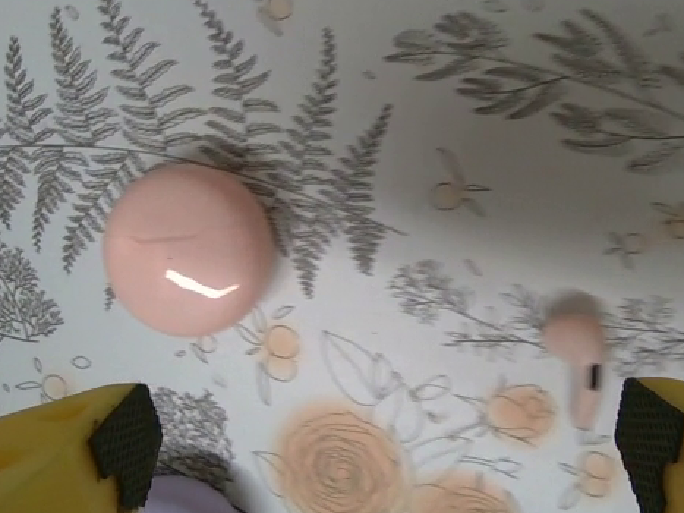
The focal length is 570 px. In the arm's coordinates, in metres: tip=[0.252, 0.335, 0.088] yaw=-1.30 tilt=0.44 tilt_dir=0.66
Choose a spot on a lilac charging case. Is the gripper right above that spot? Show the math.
Lilac charging case: pixel (183, 510)
Spot straight below the gripper: (431, 304)
Gap right in the picture ~ -0.072 m
Gap up in the picture ~ -0.060 m
Picture right, in the arm's axes = (cos(yaw), sin(yaw)) = (cos(-1.30), sin(-1.30)) = (0.267, -0.964)
Picture up, in the arm's axes = (-sin(yaw), cos(yaw)) = (0.964, 0.267)
Move = gap right * picture right + gap up * picture up = -0.072 * (0.267, -0.964) + (-0.060) * (0.964, 0.267) = (-0.077, 0.053) m
New position = tip + move = (0.252, 0.335) + (-0.077, 0.053) = (0.175, 0.388) m
Length of the move = sqrt((-0.077)**2 + 0.053**2) = 0.093 m
Lined up (within 0.02 m)? 0.093 >= 0.02, so no
